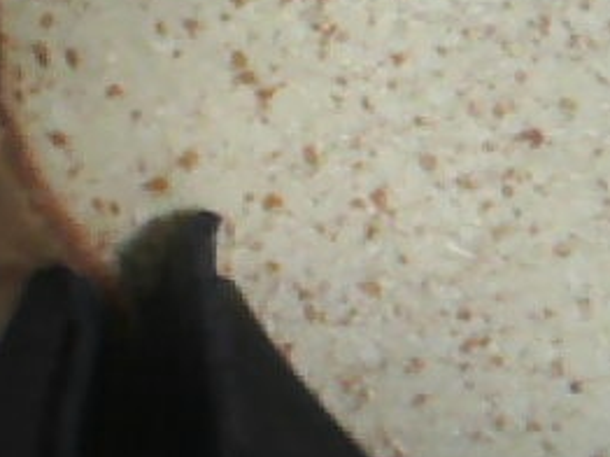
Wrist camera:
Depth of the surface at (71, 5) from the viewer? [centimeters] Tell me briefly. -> Approximately 12.2 cm.
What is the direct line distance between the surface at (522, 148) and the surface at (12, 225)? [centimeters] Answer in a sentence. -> I'd say 6.3 cm.
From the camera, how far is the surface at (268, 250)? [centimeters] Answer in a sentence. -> That's 12.8 cm.
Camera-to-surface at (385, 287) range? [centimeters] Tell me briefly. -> Depth: 13.5 cm.
